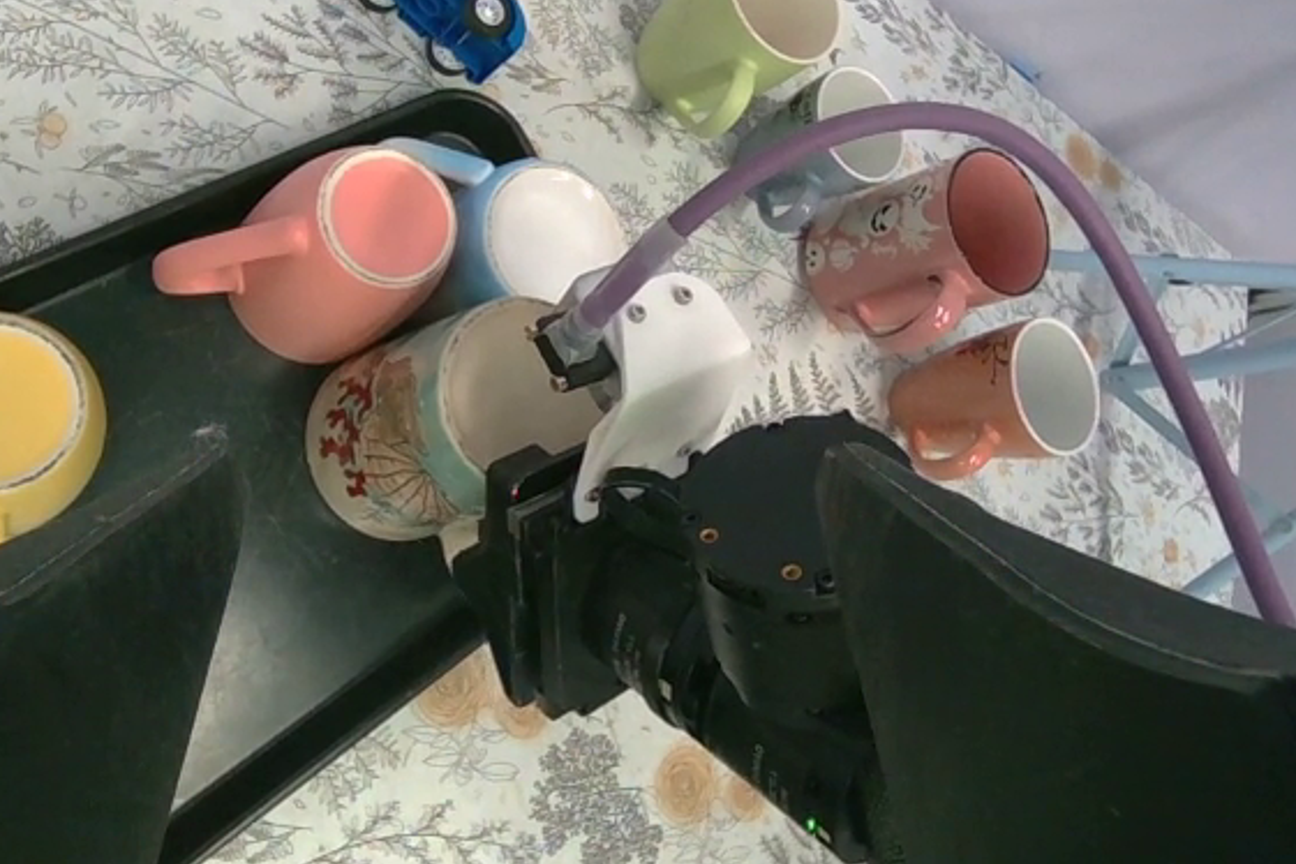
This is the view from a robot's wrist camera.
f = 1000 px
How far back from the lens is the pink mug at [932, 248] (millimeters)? 544 millimeters.
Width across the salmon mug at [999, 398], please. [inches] 3 inches
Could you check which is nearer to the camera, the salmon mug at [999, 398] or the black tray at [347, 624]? The black tray is nearer.
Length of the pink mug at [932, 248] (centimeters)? 14 centimeters end to end.
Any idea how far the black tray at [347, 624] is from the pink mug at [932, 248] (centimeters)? Around 36 centimeters, point to point.
